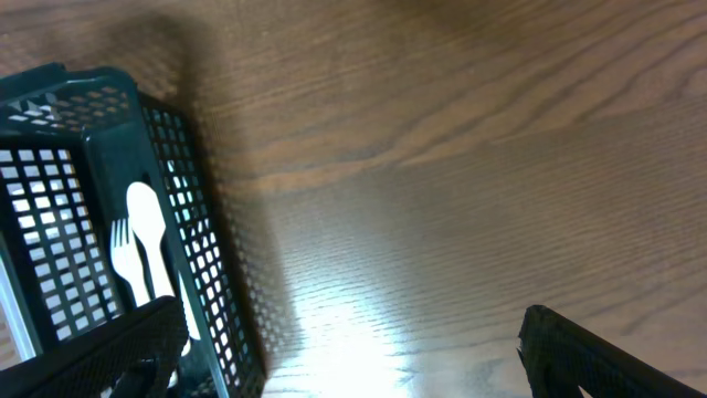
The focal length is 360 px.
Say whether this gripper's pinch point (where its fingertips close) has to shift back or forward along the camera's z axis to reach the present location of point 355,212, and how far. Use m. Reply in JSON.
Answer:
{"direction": "forward", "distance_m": 0.210}

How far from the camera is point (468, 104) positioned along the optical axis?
0.286 meters

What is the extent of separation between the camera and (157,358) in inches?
3.34

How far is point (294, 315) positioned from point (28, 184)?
229mm

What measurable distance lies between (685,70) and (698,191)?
94mm

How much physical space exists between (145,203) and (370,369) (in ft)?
0.804

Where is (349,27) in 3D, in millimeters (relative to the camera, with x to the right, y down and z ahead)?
(0, -137, 288)

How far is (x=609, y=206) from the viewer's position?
28.5 centimetres

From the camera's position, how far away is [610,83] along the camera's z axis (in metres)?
0.275

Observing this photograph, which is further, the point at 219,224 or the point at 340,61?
the point at 219,224

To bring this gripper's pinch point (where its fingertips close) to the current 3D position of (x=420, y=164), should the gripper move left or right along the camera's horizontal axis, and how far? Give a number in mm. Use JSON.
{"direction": "right", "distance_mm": 58}

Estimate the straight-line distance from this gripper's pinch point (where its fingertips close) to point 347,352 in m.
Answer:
0.247

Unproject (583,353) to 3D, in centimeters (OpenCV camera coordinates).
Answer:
(4.6, 3.1, 7.0)

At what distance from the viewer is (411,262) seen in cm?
30.5

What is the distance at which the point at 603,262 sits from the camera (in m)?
0.290

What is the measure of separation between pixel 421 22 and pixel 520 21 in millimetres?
76

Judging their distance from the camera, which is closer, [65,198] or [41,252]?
[41,252]

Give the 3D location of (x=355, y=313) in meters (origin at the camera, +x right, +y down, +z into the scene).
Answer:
(0.004, 0.102, 0.315)

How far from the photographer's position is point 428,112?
290 mm

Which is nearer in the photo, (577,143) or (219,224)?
(577,143)

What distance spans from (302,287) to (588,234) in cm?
24.2

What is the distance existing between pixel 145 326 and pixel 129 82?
0.665 ft

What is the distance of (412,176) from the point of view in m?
0.297

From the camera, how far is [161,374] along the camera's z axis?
8.6 cm

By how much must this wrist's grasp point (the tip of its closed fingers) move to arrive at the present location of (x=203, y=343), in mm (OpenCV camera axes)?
(-99, 64, 146)
